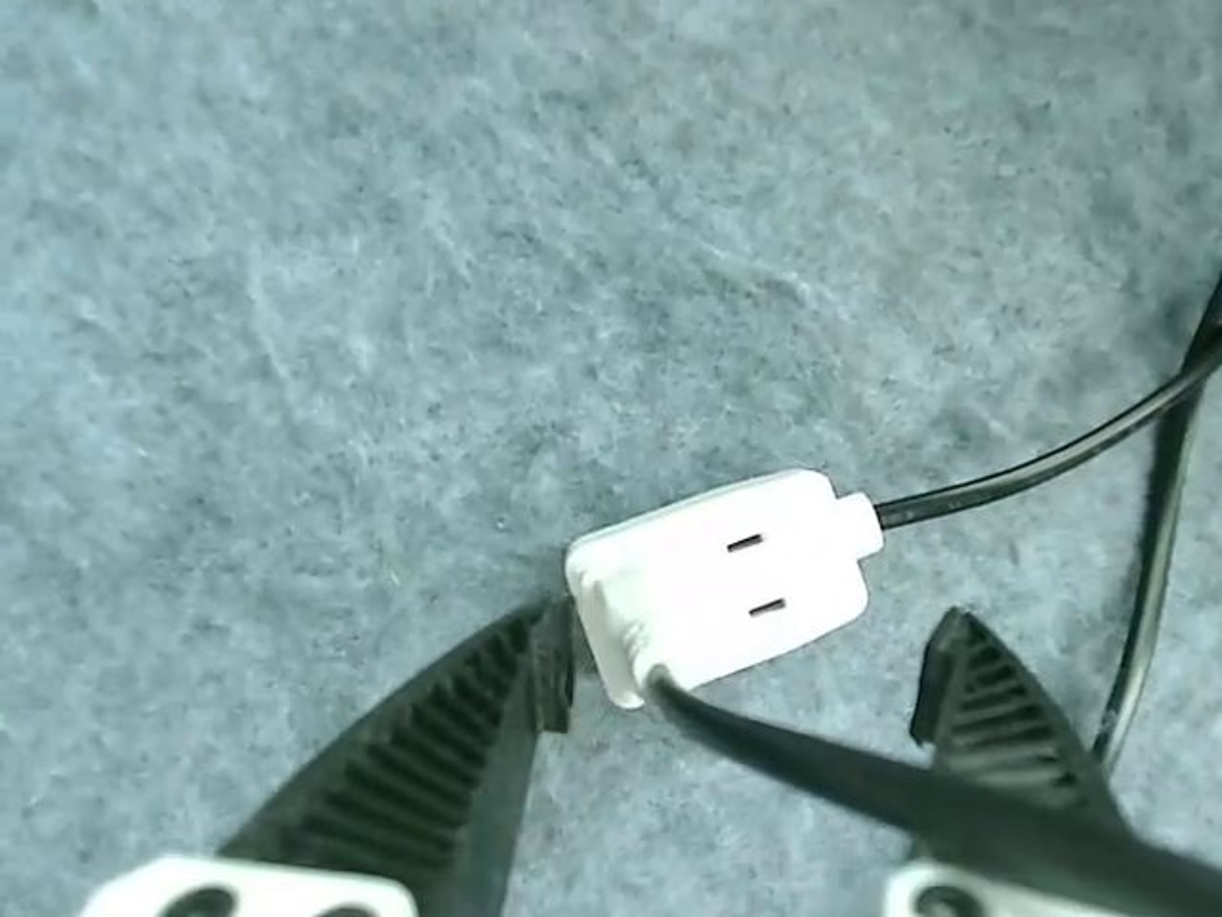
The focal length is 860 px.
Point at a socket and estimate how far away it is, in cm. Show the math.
Location: (718, 572)
Endpoints: (584, 632), (879, 526)
Size in pixels = √((879 − 584)² + (632 − 526)²) = 313 px
True size ≈ 5.6 cm
Depth = focal length × true size / size in pixels = 860 × 5.6 / 313 = 15.4 cm
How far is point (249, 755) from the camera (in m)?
0.158
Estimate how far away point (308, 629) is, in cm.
16.0
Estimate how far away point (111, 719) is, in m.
0.156
